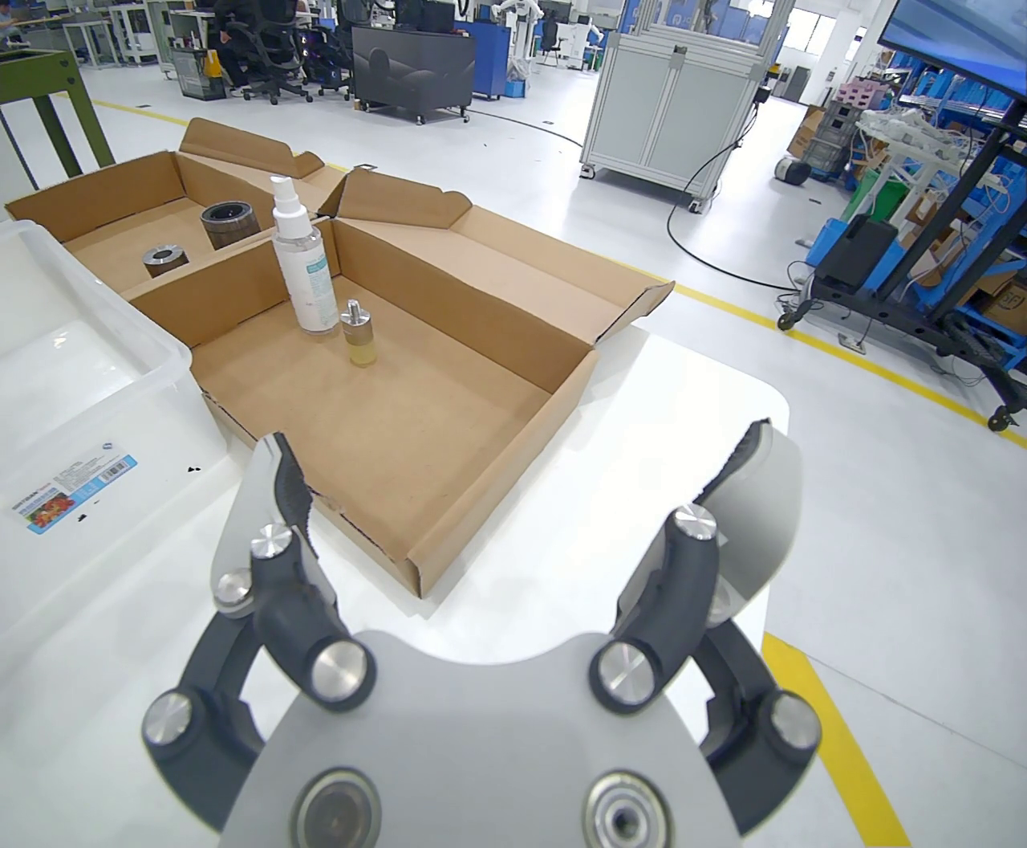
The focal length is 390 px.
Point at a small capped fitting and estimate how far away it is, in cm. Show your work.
Position in the image: (361, 339)
Edge pixels: (350, 299), (367, 366)
Size in pixels = sqrt((367 - 350)^2 + (366 - 299)^2) = 69 px
Physical size ≈ 6.3 cm
Depth = focal length * physical size / size in pixels = 390 * 6.3 / 69 = 35.6 cm
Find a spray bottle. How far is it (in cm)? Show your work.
Position in the image: (306, 274)
Edge pixels: (281, 176), (320, 334)
Size in pixels = sqrt((320 - 281)^2 + (334 - 176)^2) = 163 px
Physical size ≈ 14.2 cm
Depth = focal length * physical size / size in pixels = 390 * 14.2 / 163 = 34.0 cm
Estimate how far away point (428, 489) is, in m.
0.294
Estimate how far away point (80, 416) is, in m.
0.190
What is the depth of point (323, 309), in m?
0.374
